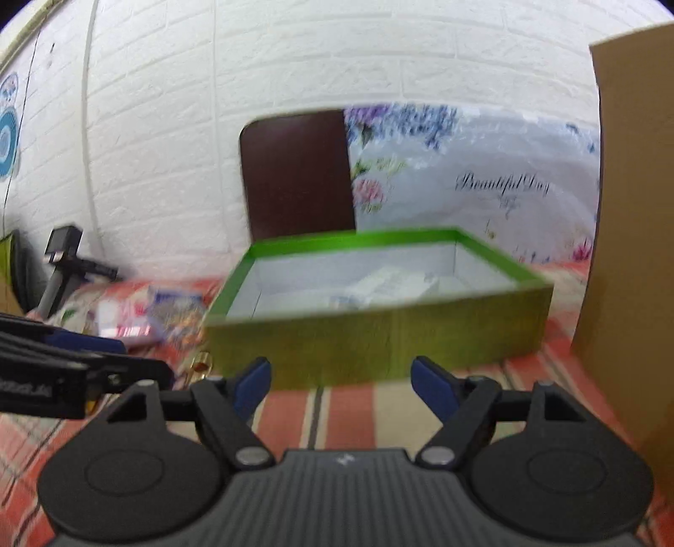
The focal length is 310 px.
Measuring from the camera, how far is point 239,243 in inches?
19.95

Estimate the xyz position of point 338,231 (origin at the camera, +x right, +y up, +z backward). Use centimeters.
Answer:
(-1.2, 8.9, -46.9)

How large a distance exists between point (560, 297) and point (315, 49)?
50.5cm

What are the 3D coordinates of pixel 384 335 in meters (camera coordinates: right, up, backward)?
(0.027, -0.032, -0.217)

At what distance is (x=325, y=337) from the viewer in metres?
0.212

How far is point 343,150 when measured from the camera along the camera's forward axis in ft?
1.389

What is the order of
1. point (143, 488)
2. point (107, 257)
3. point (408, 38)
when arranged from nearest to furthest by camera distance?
point (143, 488) → point (408, 38) → point (107, 257)

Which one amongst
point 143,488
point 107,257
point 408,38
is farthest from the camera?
point 107,257

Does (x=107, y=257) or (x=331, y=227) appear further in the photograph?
(x=107, y=257)

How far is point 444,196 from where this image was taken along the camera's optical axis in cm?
43.9

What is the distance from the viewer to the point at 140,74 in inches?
15.05

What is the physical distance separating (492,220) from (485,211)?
0.020 m

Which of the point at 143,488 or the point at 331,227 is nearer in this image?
the point at 143,488

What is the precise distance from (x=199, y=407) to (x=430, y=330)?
0.583 feet

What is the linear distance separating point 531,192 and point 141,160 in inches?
26.85

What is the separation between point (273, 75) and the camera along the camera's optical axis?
1.309ft

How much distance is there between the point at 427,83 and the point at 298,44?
212 millimetres

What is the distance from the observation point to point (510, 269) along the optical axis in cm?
28.3

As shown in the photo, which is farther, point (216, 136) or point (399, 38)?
point (216, 136)

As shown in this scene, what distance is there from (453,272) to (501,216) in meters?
0.134

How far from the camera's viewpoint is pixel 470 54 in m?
0.368

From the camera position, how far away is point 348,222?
0.463m

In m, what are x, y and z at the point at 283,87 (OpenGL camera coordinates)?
(-0.097, 0.315, -0.407)
